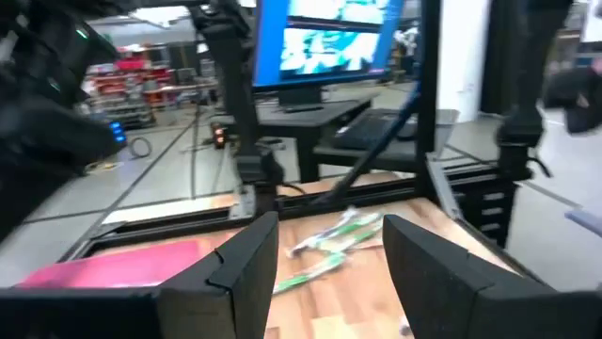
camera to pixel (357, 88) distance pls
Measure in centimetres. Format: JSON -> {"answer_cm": 140}
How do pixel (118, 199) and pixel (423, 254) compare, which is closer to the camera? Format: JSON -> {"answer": "pixel (423, 254)"}
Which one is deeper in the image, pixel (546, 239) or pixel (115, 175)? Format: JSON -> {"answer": "pixel (115, 175)"}
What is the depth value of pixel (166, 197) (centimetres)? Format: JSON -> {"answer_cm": 293}
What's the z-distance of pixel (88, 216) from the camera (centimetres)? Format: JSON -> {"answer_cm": 273}
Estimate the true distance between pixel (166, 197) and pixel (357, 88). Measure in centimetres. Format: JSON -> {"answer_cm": 229}
